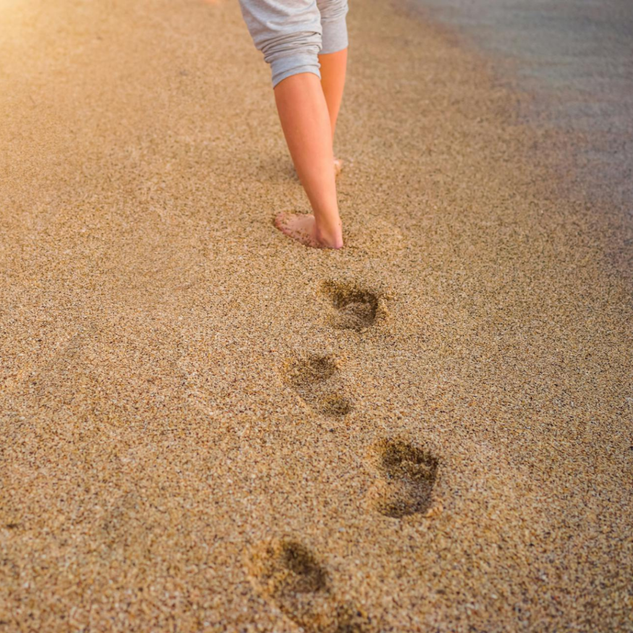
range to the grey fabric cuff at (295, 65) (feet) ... 6.1
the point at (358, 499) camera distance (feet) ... 5.1
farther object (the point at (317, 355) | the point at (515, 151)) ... point at (515, 151)
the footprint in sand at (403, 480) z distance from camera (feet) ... 5.2
